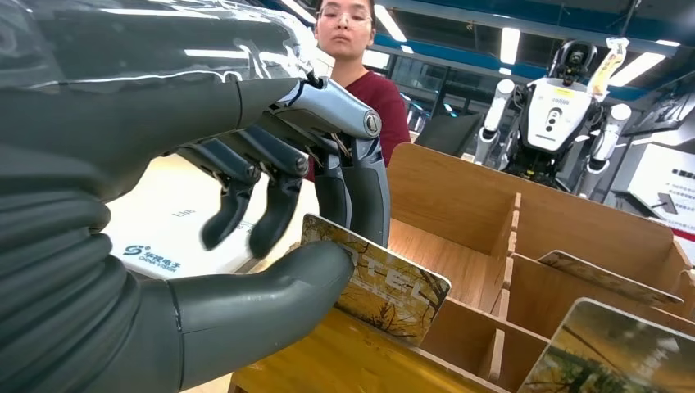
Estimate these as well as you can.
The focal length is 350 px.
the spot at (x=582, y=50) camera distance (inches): 74.4
